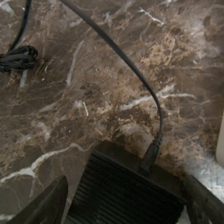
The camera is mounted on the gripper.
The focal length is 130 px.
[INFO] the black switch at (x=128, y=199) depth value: 8 cm.
